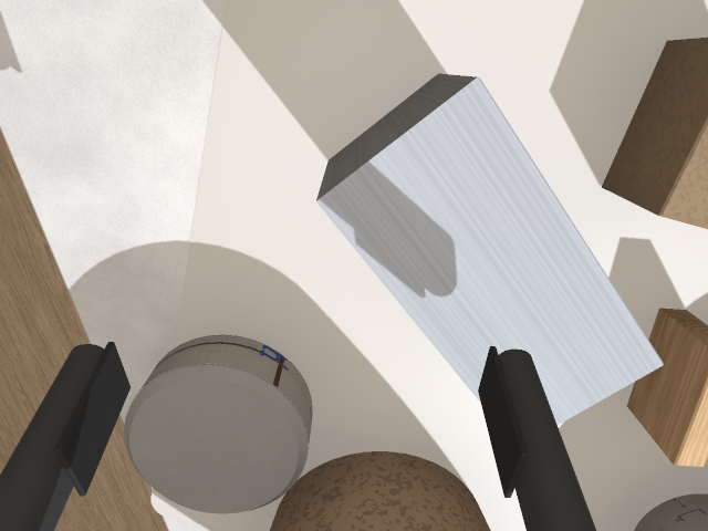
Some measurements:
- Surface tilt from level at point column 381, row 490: 83°
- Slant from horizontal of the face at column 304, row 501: 83°
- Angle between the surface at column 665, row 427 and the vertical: 0°
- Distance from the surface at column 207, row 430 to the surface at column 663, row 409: 208 millimetres
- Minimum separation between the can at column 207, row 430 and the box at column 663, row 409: 162 millimetres
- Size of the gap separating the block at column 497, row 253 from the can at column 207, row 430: 76 millimetres
